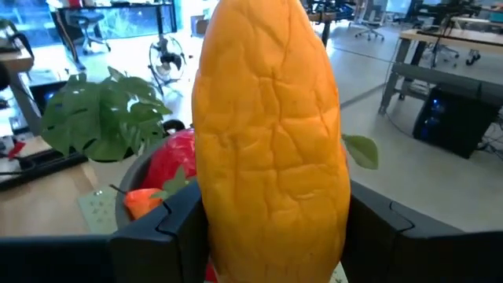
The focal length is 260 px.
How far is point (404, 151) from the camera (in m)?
2.23
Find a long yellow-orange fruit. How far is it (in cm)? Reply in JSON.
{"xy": [273, 176], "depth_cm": 7.0}
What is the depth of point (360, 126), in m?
2.60
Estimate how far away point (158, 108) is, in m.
0.44
